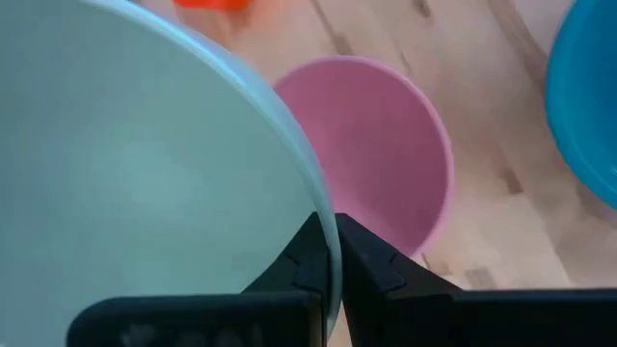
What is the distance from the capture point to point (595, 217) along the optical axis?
0.655ft

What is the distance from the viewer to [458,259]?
243mm

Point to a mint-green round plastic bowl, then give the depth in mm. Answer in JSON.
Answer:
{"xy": [145, 173], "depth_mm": 120}

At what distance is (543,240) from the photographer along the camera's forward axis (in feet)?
0.70

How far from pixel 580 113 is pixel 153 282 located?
21.5 cm

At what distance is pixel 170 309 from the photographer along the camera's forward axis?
34mm

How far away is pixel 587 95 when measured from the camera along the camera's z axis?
15.9cm

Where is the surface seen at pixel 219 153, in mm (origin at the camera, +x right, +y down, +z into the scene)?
(-30, -6, 107)

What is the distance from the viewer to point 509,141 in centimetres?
21.5

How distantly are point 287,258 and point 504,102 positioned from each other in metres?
0.21

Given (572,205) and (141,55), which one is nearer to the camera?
(141,55)

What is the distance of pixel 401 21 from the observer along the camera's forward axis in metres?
0.23

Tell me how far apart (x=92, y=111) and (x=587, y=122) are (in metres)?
0.22

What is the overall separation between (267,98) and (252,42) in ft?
0.81

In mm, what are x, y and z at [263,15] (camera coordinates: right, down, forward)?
(-41, -144, 288)

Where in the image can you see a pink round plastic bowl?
(380,145)

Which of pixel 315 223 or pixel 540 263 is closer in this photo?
pixel 315 223

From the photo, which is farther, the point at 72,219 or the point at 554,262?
the point at 554,262

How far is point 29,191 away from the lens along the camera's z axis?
12.2 cm
